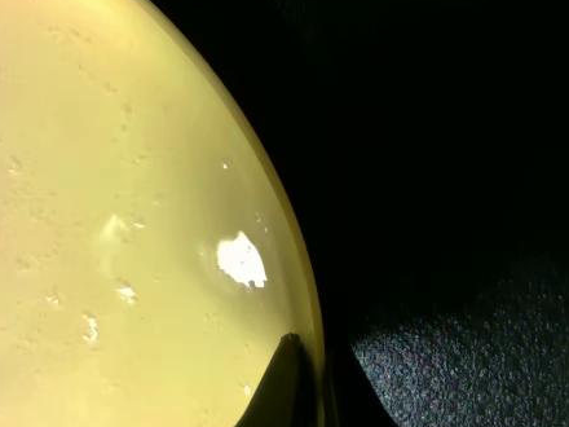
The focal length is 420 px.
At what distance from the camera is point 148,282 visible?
0.106 m

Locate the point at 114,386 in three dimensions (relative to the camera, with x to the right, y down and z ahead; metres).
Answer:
(-0.047, 0.048, 0.117)

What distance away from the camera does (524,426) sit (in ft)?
0.322

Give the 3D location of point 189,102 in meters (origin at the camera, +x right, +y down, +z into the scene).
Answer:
(-0.021, -0.024, 0.093)

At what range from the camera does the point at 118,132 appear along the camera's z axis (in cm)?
9.8

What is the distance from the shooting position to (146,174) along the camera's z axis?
99 millimetres

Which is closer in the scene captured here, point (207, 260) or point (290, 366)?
point (290, 366)

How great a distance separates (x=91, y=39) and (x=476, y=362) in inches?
4.44

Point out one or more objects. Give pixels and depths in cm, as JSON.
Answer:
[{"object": "wet yellow plate", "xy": [62, 203], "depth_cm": 10.6}]

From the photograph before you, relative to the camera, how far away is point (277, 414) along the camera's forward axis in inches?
2.45

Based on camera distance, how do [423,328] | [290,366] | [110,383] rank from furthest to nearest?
[110,383], [423,328], [290,366]

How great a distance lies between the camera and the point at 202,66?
0.090 m

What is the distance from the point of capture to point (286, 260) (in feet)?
0.313

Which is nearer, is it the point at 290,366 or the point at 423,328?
the point at 290,366

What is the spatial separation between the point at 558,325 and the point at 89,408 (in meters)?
0.124

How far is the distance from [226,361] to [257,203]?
0.041 metres

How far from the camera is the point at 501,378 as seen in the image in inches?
3.79

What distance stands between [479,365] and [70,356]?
0.107m
